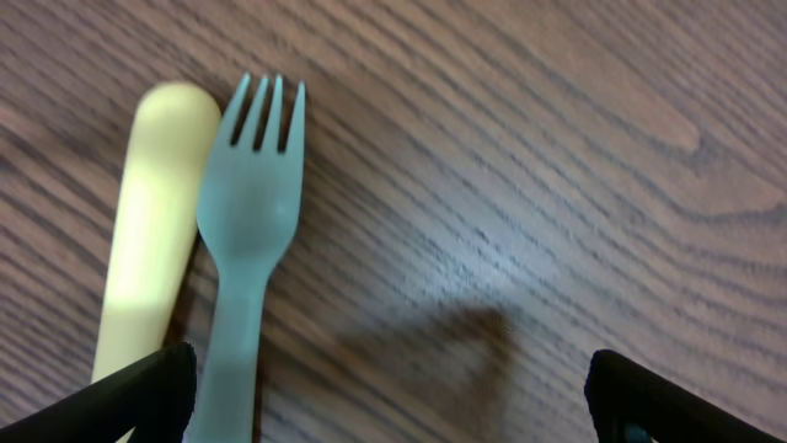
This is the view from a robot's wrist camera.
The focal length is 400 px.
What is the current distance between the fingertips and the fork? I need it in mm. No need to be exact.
57 millimetres.

